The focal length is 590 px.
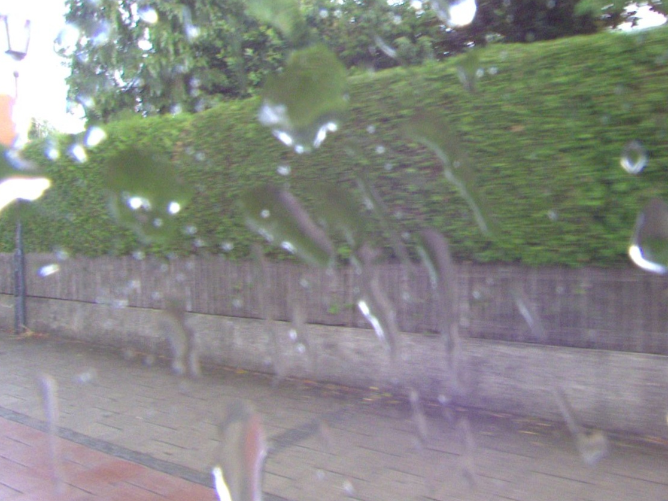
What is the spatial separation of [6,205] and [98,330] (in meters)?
2.93

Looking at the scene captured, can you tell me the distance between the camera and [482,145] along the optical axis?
13.4 ft

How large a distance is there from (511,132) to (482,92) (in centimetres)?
37

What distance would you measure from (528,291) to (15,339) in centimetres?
696

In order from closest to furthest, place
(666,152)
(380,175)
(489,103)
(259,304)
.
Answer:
(666,152) → (489,103) → (380,175) → (259,304)

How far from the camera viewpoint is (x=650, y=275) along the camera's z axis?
11.4 feet

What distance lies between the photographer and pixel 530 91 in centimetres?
387

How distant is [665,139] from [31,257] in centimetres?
812

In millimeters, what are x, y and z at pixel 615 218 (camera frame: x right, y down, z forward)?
(1783, -192, 3518)

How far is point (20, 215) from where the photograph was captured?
8496 millimetres

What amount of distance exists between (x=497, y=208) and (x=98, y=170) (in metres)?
5.14

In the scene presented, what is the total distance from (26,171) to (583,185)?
300 inches

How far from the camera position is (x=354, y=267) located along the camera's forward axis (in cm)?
499

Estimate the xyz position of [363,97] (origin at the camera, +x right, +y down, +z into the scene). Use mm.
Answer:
(251, -1207, 4788)

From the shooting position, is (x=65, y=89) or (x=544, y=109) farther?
(x=65, y=89)

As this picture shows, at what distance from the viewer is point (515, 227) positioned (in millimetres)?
3983

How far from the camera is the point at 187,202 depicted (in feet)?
20.7

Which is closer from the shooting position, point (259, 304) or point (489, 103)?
point (489, 103)

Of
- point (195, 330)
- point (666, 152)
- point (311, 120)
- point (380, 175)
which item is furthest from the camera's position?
point (195, 330)

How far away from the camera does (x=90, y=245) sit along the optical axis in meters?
7.57

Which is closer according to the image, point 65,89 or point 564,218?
point 564,218

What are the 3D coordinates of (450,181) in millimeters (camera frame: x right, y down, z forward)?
(861, -493, 4257)

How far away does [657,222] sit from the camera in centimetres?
338
